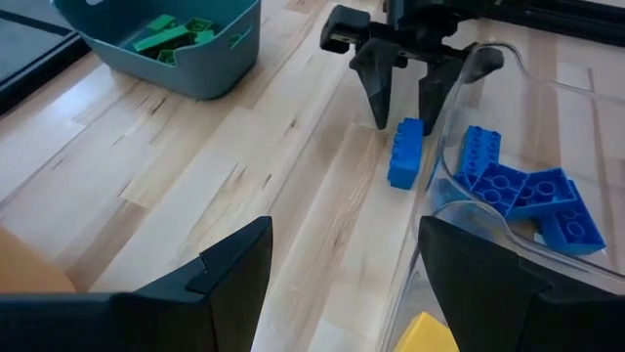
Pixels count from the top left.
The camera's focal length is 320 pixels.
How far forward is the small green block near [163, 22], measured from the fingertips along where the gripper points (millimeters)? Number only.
350
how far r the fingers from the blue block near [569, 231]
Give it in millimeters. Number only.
245
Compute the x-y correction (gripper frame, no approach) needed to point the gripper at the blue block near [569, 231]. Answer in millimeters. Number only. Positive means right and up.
(196, -71)
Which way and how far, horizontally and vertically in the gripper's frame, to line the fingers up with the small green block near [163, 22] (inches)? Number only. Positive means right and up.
(-8.1, 4.2)
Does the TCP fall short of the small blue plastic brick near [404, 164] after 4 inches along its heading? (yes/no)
yes
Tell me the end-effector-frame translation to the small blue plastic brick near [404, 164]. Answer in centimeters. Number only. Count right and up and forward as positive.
(7.1, -3.2, 18.0)
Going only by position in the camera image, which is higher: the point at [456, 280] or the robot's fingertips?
the robot's fingertips
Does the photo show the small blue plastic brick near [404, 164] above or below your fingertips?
above
